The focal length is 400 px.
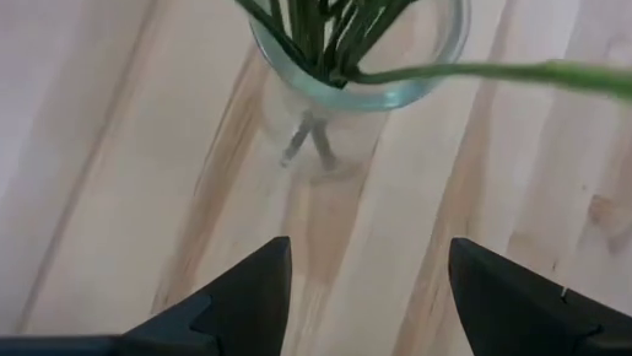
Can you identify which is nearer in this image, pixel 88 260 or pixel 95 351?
pixel 95 351

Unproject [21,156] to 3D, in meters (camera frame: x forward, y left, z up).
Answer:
(0.223, 0.160, 0.012)

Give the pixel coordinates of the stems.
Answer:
(333,10)

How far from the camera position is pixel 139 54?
0.760 feet

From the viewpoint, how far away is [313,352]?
0.23 m

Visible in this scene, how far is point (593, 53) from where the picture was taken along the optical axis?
0.25 m

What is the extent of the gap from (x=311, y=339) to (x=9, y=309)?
0.16 meters

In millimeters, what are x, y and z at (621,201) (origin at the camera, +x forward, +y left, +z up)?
(247, -200, -16)

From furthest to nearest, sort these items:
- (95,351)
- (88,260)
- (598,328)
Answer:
(88,260), (598,328), (95,351)

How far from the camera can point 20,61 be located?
226 mm

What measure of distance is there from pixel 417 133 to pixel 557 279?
12.8 centimetres

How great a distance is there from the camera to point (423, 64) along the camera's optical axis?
0.794ft

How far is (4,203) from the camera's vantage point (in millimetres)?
220

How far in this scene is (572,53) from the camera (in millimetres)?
253

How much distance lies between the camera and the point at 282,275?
0.298 feet

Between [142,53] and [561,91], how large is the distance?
0.26m

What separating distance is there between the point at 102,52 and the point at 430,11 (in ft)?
0.64

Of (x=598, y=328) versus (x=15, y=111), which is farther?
(x=15, y=111)
